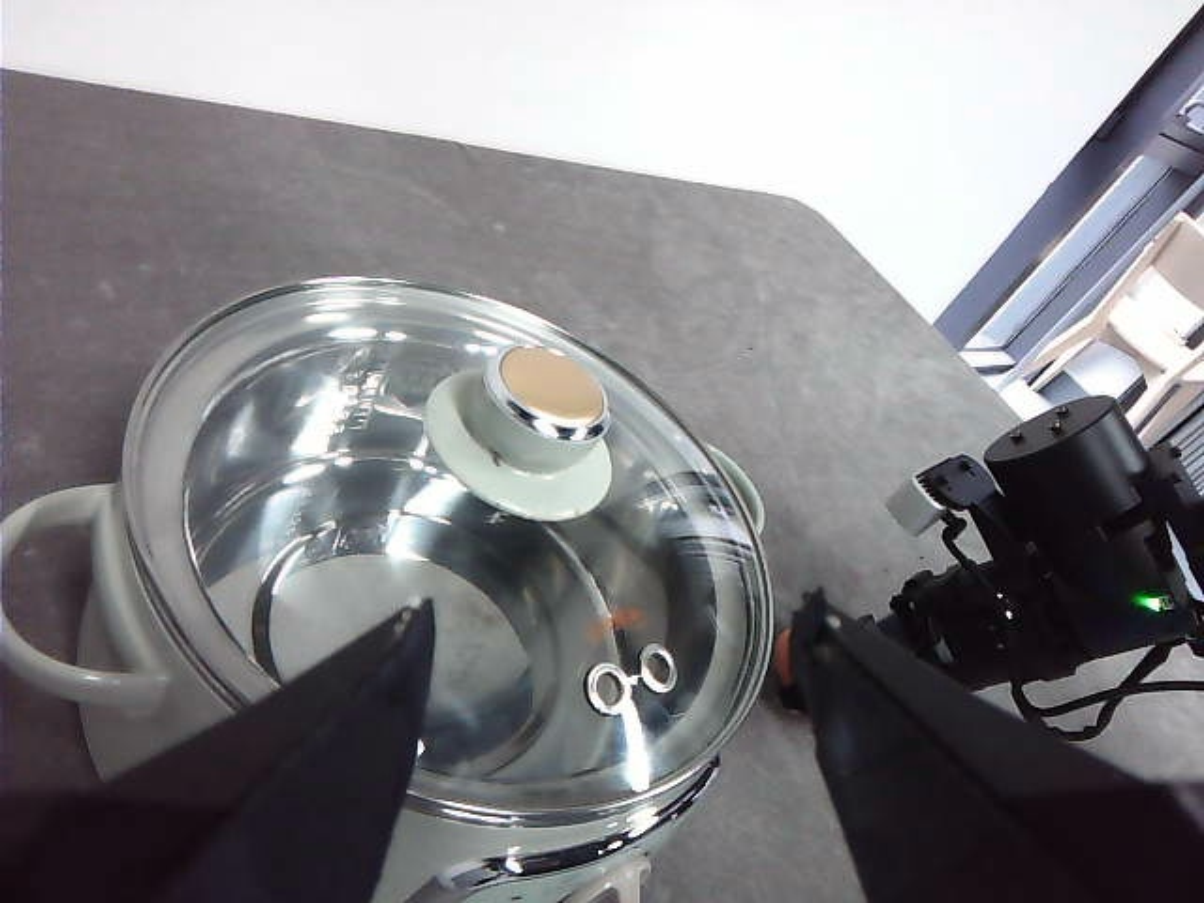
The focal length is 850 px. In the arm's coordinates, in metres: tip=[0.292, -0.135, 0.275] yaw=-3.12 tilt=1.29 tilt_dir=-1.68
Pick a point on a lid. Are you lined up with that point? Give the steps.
Lid: pixel (352, 450)
Where the gripper would land, going straight down: below the image
Gap right in the image ≈ -0.051 m
Gap up in the image ≈ 0.207 m
Image right, in the arm's axes = (cos(yaw), sin(yaw)) = (cos(-3.12), sin(-3.12)) = (-1.000, -0.022)
Image up, in the arm's axes = (-sin(yaw), cos(yaw)) = (0.022, -1.000)
Move = gap right * image right + gap up * image up = -0.051 * (-1.000, -0.022) + 0.207 * (0.022, -1.000) = (0.056, -0.206) m
New position = tip + move = (0.292, -0.135) + (0.056, -0.206) = (0.348, -0.341) m
Distance to move = sqrt(0.056^2 + (-0.206)^2) = 0.213 m
Lined up (within 0.02 m)? 0.213 >= 0.02, so no
